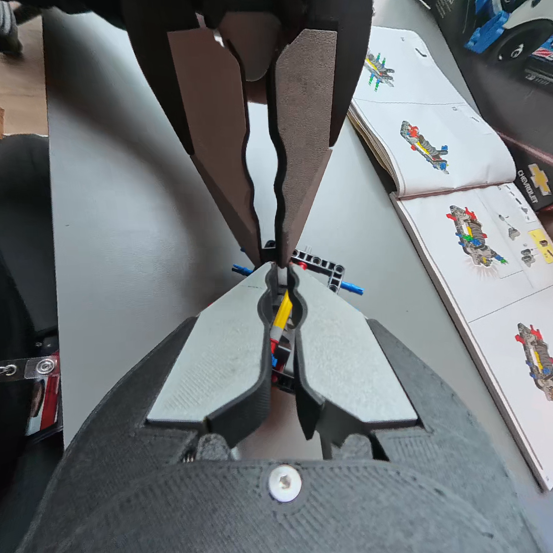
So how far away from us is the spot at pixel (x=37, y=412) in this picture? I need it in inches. 8.5
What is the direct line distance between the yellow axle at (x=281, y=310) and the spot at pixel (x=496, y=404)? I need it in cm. 20.7
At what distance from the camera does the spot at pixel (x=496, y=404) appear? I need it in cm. 21.8
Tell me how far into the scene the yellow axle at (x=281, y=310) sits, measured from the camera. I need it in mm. 157
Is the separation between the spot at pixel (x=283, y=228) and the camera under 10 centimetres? no
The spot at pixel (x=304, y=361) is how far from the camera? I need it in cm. 7.8
